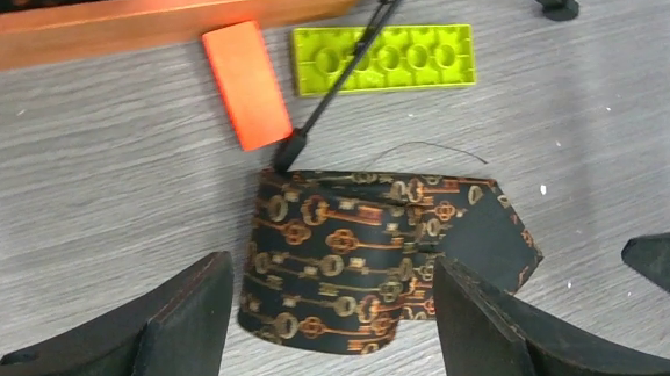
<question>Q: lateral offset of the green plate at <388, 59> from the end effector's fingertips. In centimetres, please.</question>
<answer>Right 2.9 cm.</answer>
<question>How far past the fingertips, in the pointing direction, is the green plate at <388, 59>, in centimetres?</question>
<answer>13.9 cm.</answer>
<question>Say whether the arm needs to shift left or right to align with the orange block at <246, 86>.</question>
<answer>Left.</answer>
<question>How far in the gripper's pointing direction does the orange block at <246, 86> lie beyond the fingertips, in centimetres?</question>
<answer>10.4 cm.</answer>
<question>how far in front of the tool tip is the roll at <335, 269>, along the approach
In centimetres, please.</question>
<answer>2.7 cm.</answer>
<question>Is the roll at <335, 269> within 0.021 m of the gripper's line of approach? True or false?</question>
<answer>False.</answer>
